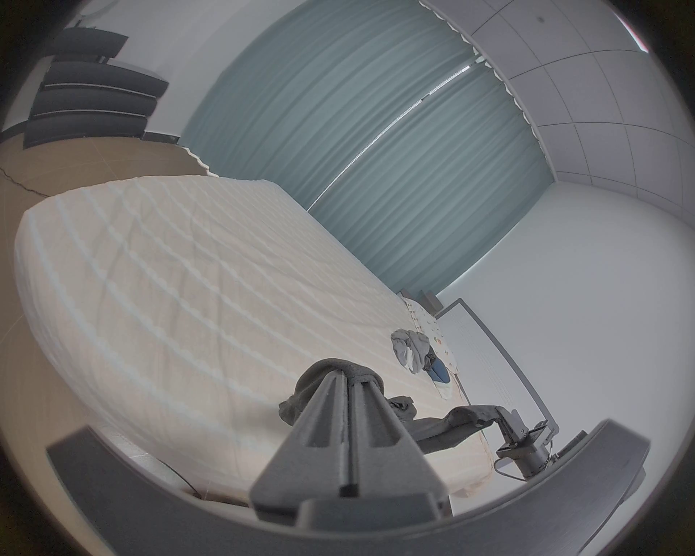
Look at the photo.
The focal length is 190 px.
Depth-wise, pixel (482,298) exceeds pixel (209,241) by 1.15 m.
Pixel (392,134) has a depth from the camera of 1.36 m.
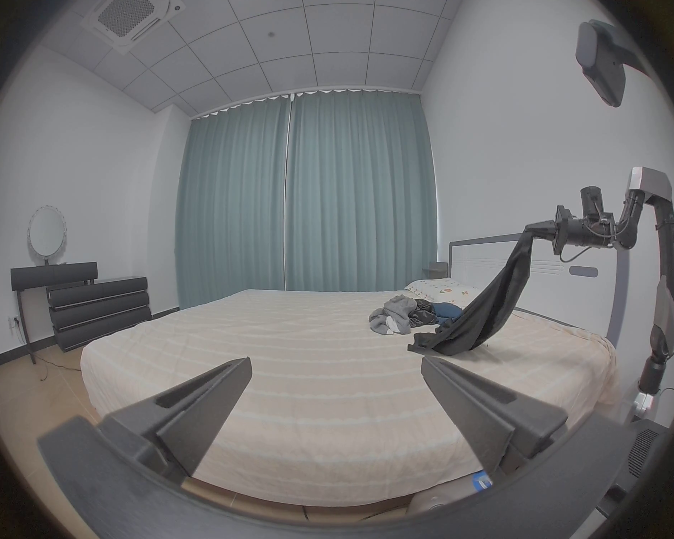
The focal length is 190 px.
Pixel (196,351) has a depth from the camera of 0.49 m.
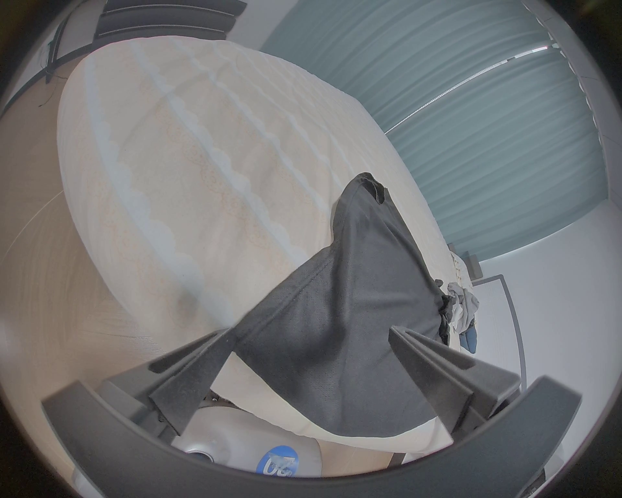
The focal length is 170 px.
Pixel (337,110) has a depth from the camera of 0.41 m.
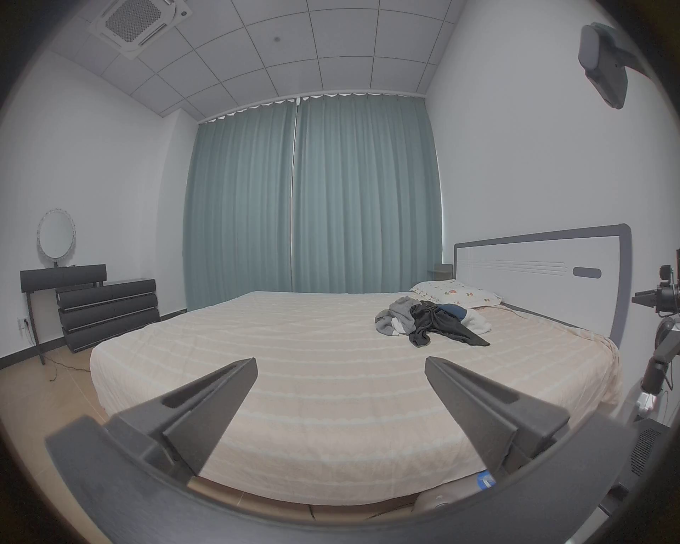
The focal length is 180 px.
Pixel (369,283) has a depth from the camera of 1.96 m.
